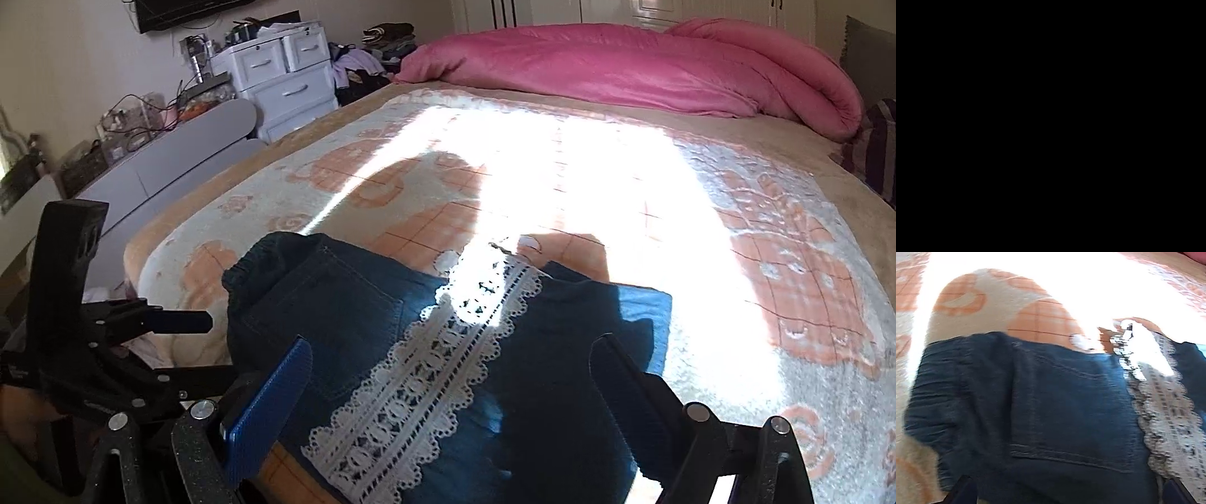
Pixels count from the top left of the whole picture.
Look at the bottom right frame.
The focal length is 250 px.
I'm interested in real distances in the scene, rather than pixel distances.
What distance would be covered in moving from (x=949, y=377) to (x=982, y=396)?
0.027 meters

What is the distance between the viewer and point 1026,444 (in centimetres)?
13.9

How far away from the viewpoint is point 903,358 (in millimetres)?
232

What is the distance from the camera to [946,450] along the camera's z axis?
0.137 metres

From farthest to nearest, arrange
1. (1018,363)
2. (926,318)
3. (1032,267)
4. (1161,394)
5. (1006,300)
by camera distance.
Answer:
(1032,267) → (1006,300) → (926,318) → (1161,394) → (1018,363)

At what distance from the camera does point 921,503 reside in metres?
0.137

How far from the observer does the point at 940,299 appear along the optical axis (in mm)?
327

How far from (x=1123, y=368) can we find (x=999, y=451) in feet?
0.546

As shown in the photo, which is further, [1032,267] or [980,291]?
[1032,267]

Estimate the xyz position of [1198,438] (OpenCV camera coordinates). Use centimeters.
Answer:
(13.6, 5.2, 19.1)

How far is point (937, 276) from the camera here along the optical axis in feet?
1.260

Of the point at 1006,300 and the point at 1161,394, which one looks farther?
the point at 1006,300

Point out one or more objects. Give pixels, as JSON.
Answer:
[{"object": "white lace band", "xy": [1176, 426]}]

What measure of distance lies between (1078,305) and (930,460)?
0.297 metres

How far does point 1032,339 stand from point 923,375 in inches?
5.95

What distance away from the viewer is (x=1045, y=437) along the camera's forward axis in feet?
0.495

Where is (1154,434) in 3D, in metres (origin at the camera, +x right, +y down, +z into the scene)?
(0.085, 0.045, 0.185)

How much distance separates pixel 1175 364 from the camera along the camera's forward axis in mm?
256
